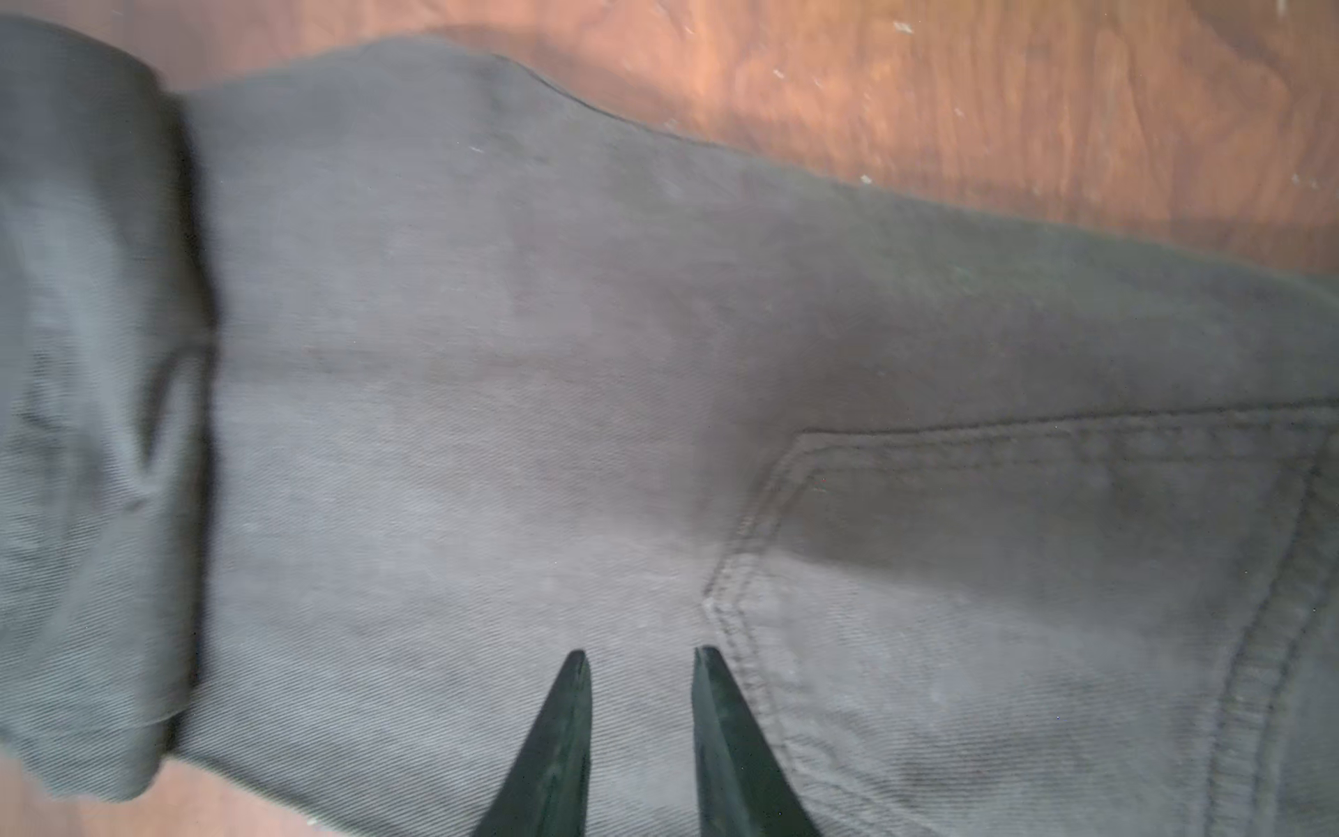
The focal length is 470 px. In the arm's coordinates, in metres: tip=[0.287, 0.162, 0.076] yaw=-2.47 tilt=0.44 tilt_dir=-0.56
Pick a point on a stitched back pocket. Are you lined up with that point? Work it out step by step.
Stitched back pocket: at (1015, 579)
Spot straight below the gripper: (668, 566)
Gap right in the picture: about 0.103 m
Gap up in the picture: about 0.001 m
Picture right, in the arm's axes = (cos(yaw), sin(yaw)) = (cos(-2.47), sin(-2.47)) = (-0.783, -0.622)
Picture up, in the arm's axes = (-sin(yaw), cos(yaw)) = (0.622, -0.783)
Move = gap right * picture right + gap up * picture up = 0.103 * (-0.783, -0.622) + 0.001 * (0.622, -0.783) = (-0.080, -0.065) m
Target = tip + move = (0.287, 0.162) + (-0.080, -0.065) = (0.207, 0.097) m
Length of the move = sqrt((-0.080)^2 + (-0.065)^2) = 0.103 m
Lined up (within 0.02 m)? 0.103 >= 0.02, so no
